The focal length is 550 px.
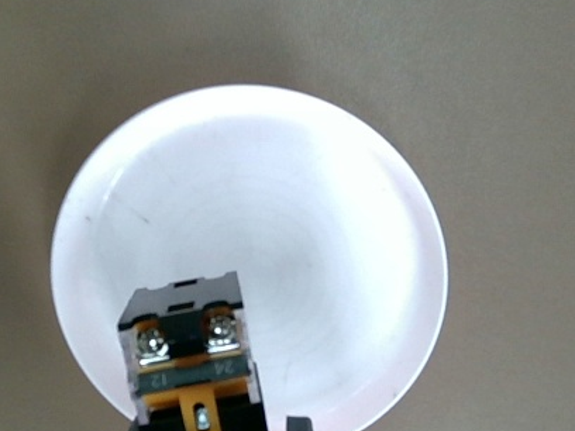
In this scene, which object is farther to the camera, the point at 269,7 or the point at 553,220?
the point at 553,220

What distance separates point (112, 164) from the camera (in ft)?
0.802

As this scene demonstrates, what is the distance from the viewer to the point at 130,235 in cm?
25.9

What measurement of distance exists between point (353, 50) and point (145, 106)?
0.097m

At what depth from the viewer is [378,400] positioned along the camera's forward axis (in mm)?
267

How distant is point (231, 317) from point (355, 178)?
0.451 feet

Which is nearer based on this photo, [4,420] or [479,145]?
[479,145]

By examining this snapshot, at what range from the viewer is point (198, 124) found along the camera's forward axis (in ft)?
0.798

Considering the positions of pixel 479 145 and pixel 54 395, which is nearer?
pixel 479 145

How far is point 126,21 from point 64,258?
0.112 metres

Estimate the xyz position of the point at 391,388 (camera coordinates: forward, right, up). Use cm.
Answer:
(26.6, 5.1, -8.5)

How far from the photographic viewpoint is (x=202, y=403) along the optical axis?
121 millimetres

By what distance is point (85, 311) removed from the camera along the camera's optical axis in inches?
10.29

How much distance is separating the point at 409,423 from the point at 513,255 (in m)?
0.104

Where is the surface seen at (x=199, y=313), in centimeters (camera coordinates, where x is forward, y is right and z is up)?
(12.2, -2.0, -2.2)

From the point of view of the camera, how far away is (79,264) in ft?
0.842

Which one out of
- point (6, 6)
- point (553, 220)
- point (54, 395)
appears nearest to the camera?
point (6, 6)

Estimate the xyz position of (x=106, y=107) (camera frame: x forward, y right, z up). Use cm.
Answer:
(25.1, -8.4, 5.0)

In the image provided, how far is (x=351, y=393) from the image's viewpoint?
273 mm

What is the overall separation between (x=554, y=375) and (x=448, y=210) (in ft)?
0.348

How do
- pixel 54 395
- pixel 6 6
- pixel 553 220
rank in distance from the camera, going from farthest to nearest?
pixel 54 395, pixel 553 220, pixel 6 6

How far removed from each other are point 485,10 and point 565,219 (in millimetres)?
103

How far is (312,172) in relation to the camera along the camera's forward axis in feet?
0.823
